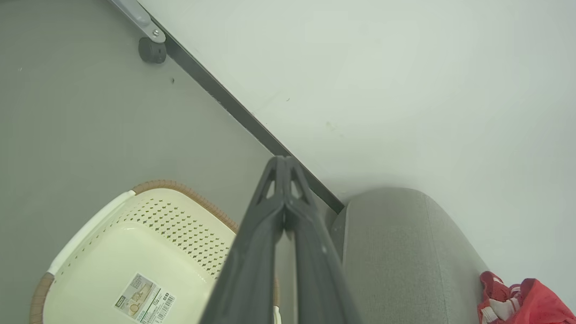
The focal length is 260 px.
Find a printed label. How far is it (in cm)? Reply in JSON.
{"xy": [144, 303], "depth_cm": 42.1}
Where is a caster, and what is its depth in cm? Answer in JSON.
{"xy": [152, 50], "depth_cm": 58.9}
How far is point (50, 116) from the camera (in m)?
0.43
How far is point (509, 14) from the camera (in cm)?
45.9
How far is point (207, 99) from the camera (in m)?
0.71
